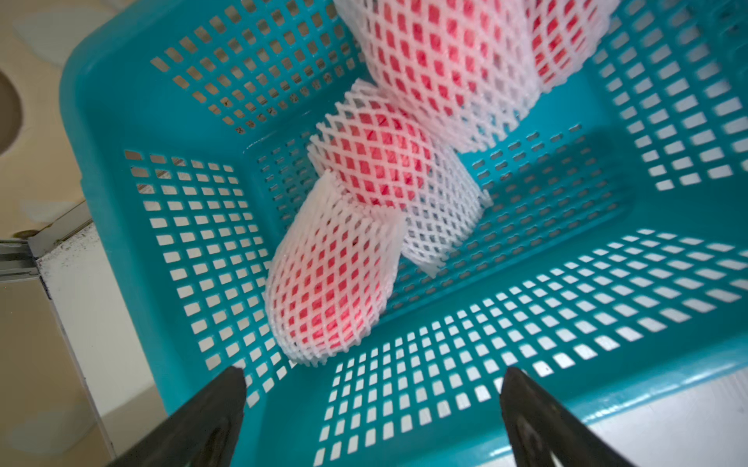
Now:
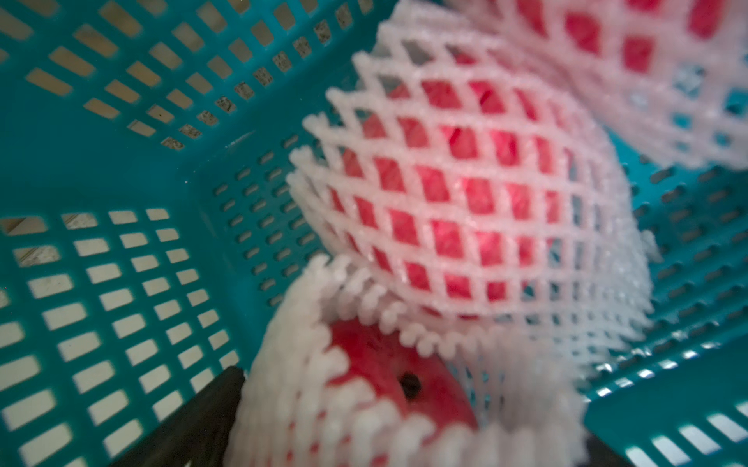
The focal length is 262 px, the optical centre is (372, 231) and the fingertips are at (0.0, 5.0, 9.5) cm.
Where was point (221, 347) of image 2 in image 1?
[258, 245]
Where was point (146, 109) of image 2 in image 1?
[233, 111]
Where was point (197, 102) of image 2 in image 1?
[259, 109]
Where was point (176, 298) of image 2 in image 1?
[237, 213]
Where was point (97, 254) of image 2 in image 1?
[204, 181]
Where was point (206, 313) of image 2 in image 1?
[251, 226]
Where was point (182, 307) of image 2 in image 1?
[240, 218]
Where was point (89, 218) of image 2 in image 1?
[200, 164]
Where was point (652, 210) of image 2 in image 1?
[496, 184]
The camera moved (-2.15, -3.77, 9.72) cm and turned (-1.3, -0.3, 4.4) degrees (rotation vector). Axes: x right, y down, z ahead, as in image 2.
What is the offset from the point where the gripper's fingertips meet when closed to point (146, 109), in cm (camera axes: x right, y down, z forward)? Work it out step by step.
In image 1: (233, 111)
Lens distortion: small
Without the rotation = (233, 111) rotated by (1.3, 0.3, -4.4) degrees = (224, 115)
Parallax in x = 224 - 146 = 78 px
Pixels from centre = 224 - 372 = -148 px
Depth = (focal length * move right - pixels from centre * move ahead) / parallax = (262 * (-2.15) - (-148) * 9.72) / 78 = (-563.3 - (-1438.56)) / 78 = 875.26 / 78 = 11.2 cm
Right of the camera: about -9.7 cm
Down from the camera: about -4.9 cm
From the fingertips = (right, down, depth) - fingertips = (-9.7, -4.9, 11.2) - (0.0, 5.0, 9.5) = (-9.7, -9.9, 1.7) cm
Would the fingertips close on that exact spot? no
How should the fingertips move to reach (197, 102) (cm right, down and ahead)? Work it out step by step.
In image 1: (259, 109)
Lens distortion: small
Without the rotation = (259, 109) rotated by (1.3, 0.3, -4.4) degrees = (250, 111)
Parallax in x = 250 - 197 = 53 px
Pixels from centre = 250 - 372 = -122 px
Depth = (focal length * move right - pixels from centre * move ahead) / parallax = (262 * (-2.15) - (-122) * 9.72) / 53 = (-563.3 - (-1185.84)) / 53 = 622.54 / 53 = 11.7 cm
Right of the camera: about -7.8 cm
Down from the camera: about -5.5 cm
From the fingertips = (right, down, depth) - fingertips = (-7.8, -5.5, 11.7) - (0.0, 5.0, 9.5) = (-7.8, -10.5, 2.2) cm
Would the fingertips close on that exact spot? no
